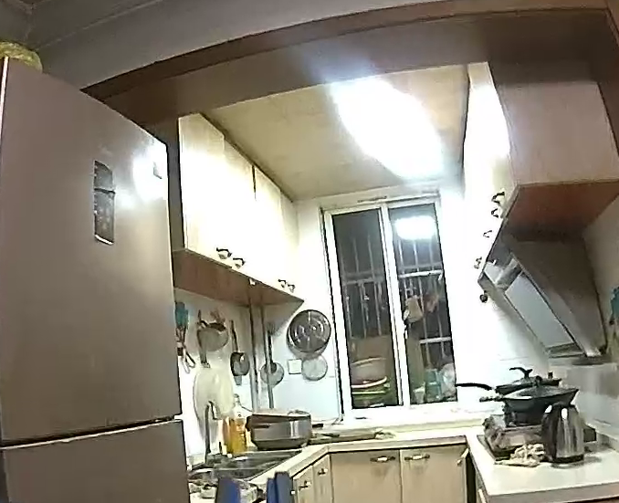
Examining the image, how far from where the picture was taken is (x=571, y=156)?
155.3 centimetres

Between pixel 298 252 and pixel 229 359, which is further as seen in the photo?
pixel 298 252

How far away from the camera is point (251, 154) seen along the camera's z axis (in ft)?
9.610

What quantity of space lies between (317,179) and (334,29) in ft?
6.265

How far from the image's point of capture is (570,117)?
5.162 feet

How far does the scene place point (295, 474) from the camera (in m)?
2.296

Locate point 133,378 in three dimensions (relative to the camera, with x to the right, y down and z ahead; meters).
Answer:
(-0.368, 0.260, 1.111)

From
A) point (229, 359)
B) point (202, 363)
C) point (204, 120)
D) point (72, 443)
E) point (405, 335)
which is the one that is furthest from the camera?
point (405, 335)

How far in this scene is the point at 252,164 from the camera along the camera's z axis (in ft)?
9.693

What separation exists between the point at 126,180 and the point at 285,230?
2199 mm

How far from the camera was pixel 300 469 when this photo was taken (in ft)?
7.965

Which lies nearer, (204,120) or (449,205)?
(204,120)

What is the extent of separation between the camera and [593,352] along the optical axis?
77.00 inches

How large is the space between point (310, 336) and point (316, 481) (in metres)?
1.069

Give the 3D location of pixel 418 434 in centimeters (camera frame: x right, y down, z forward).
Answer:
(62.0, 99.1, 295.3)

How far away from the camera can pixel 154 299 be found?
1.249 meters

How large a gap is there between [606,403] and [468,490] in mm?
831

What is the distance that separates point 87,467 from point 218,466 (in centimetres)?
157.5

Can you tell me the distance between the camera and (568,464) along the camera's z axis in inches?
65.35

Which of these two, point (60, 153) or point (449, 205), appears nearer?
point (60, 153)

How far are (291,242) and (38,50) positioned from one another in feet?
6.793

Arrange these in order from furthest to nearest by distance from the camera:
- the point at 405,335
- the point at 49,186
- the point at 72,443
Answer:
the point at 405,335 > the point at 49,186 > the point at 72,443

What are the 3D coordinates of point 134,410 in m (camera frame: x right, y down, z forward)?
(-0.362, 0.324, 1.088)
